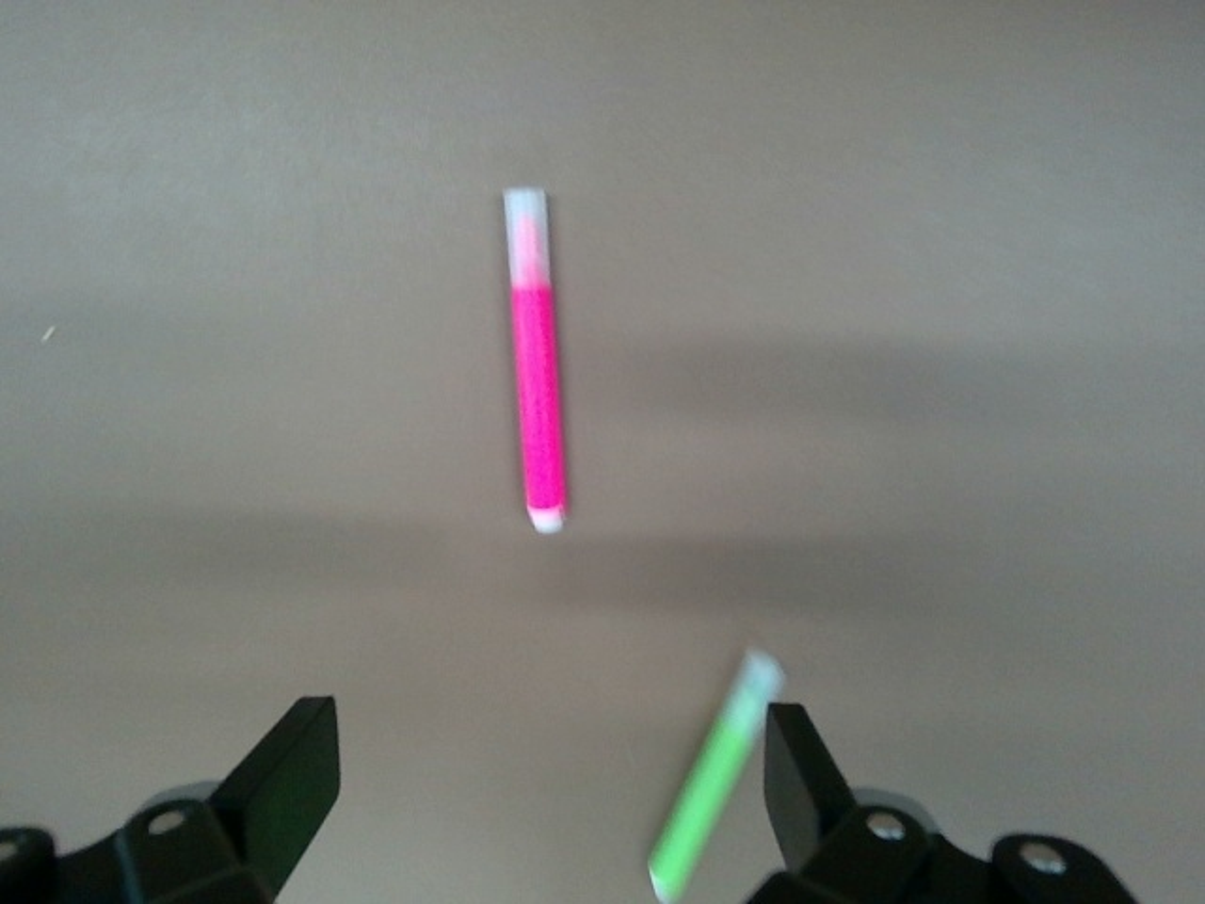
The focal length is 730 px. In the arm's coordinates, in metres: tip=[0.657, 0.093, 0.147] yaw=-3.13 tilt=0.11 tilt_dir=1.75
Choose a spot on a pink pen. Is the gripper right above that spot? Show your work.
Pink pen: pixel (533, 321)
Where the gripper would land: (571, 516)
Error right in the picture ≈ -0.012 m
Error up in the picture ≈ 0.082 m
Picture right, in the arm's axes = (cos(yaw), sin(yaw)) = (cos(-3.13), sin(-3.13)) = (-1.000, -0.012)
Picture up, in the arm's axes = (-sin(yaw), cos(yaw)) = (0.012, -1.000)
Move = error right × picture right + error up × picture up = -0.012 × (-1.000, -0.012) + 0.082 × (0.012, -1.000) = (0.013, -0.082) m
Goal = tip + move = (0.657, 0.093) + (0.013, -0.082) = (0.670, 0.011) m
Length of the move = √(0.013² + (-0.082)²) = 0.083 m
Lined up (within 0.02 m)? 0.083 ≥ 0.02, so no
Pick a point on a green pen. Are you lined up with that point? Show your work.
Green pen: pixel (729, 742)
Where the gripper would land: (571, 516)
Error right in the picture ≈ 0.071 m
Error up in the picture ≈ -0.111 m
Picture right, in the arm's axes = (cos(yaw), sin(yaw)) = (cos(-3.13), sin(-3.13)) = (-1.000, -0.012)
Picture up, in the arm's axes = (-sin(yaw), cos(yaw)) = (0.012, -1.000)
Move = error right × picture right + error up × picture up = 0.071 × (-1.000, -0.012) + (-0.111) × (0.012, -1.000) = (-0.072, 0.110) m
Goal = tip + move = (0.657, 0.093) + (-0.072, 0.110) = (0.585, 0.203) m
Length of the move = √((-0.072)² + 0.110²) = 0.131 m
Lined up (within 0.02 m)? 0.131 ≥ 0.02, so no
